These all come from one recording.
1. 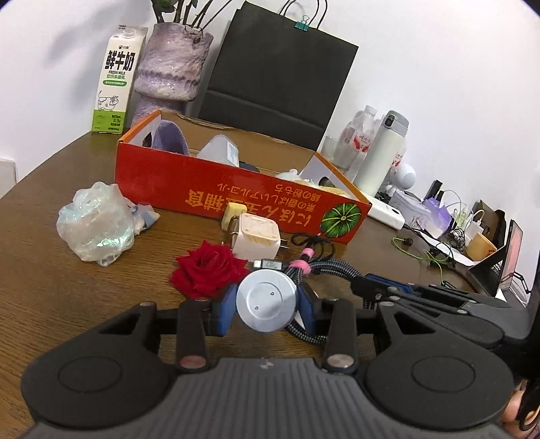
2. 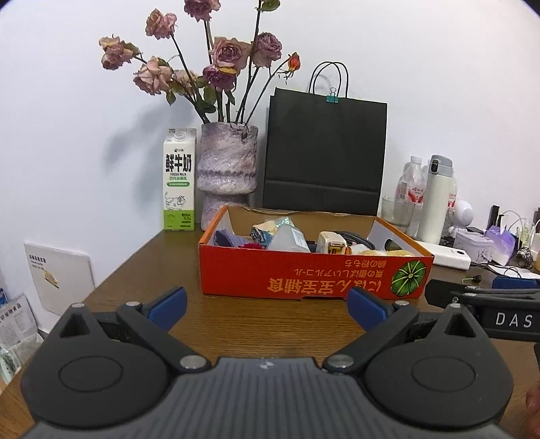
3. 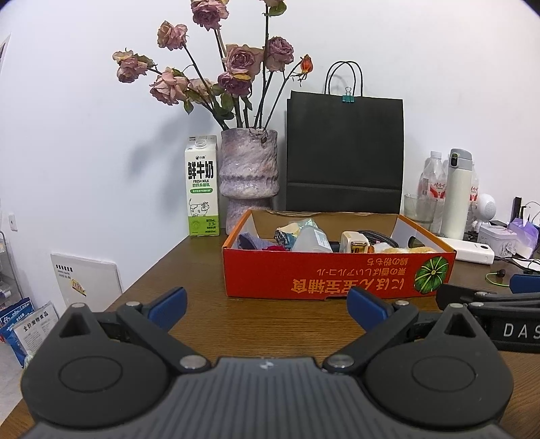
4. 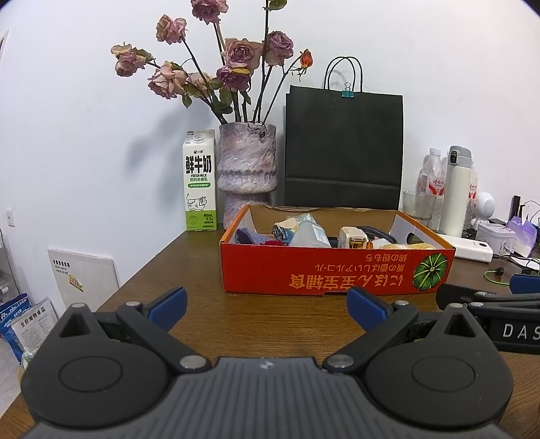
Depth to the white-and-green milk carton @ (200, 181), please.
549 mm
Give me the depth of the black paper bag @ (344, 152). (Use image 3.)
500 mm
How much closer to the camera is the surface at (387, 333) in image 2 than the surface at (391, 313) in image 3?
21 mm
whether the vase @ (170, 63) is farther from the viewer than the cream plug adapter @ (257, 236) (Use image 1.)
yes
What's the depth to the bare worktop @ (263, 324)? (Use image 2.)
272 mm
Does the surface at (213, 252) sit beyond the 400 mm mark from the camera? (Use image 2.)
no
